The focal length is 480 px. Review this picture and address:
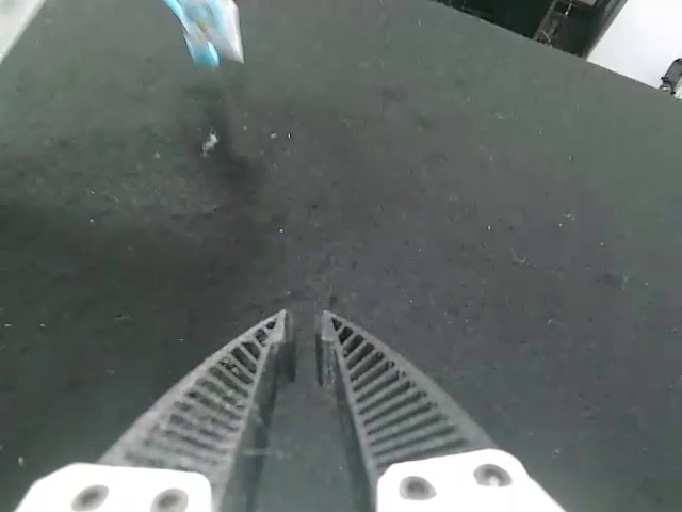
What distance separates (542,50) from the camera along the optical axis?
1.186 ft

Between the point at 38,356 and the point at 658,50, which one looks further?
the point at 658,50

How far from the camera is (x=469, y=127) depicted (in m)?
0.309

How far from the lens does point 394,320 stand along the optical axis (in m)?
0.234

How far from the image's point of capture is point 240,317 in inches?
8.97

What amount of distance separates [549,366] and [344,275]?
106 mm

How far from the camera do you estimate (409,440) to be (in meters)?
0.089

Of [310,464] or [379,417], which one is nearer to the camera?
[379,417]

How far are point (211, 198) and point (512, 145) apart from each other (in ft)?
0.614

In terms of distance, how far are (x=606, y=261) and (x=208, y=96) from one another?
0.250m

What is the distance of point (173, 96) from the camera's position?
0.295m

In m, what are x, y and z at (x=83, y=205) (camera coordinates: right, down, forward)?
(-0.130, -0.023, 0.252)

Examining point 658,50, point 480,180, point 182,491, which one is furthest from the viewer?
point 658,50

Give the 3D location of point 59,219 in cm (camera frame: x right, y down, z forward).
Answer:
(-14.0, -1.5, 24.7)

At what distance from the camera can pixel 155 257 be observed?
0.790ft

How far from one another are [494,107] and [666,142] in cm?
11.7

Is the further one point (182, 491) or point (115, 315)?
point (115, 315)

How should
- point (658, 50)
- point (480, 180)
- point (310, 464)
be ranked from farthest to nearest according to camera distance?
1. point (658, 50)
2. point (480, 180)
3. point (310, 464)

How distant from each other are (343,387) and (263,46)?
0.283m

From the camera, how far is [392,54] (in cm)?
33.9

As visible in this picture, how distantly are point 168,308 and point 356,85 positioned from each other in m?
0.186

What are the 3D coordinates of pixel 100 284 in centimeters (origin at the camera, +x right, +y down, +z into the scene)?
(-11.2, 1.7, 23.2)

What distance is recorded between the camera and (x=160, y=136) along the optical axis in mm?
280
